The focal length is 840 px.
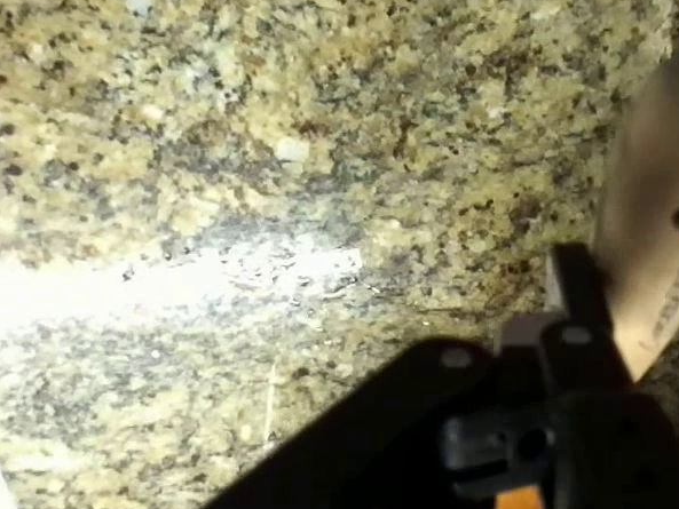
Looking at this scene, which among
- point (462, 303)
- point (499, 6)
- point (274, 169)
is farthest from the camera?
point (462, 303)

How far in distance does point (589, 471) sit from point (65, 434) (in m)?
0.444

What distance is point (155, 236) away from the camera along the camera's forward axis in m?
0.441

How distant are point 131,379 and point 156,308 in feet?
0.149

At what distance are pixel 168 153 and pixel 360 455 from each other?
0.339m

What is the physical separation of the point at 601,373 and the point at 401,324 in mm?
346

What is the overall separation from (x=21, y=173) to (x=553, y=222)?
25.9 cm

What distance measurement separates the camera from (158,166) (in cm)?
42.5

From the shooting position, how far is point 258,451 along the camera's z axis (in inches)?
19.54

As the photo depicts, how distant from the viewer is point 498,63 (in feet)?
1.306

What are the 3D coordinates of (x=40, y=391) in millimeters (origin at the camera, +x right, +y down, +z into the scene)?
(-152, 71, 480)

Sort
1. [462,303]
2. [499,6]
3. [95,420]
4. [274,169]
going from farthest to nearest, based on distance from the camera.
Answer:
1. [95,420]
2. [462,303]
3. [274,169]
4. [499,6]

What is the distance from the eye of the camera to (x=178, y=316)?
1.508 feet

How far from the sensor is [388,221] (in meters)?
0.434

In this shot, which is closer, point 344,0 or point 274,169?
point 344,0

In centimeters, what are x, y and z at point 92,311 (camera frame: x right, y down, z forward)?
(-12.2, 2.8, 45.9)

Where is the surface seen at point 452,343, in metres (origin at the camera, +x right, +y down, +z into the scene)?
(0.016, 0.013, 0.122)

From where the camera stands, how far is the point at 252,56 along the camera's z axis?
1.317ft

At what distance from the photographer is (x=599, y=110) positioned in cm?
40.6

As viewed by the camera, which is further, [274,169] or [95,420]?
[95,420]

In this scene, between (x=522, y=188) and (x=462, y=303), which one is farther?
(x=462, y=303)

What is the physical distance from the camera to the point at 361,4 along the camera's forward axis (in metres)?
0.389

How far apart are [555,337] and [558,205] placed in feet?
1.039
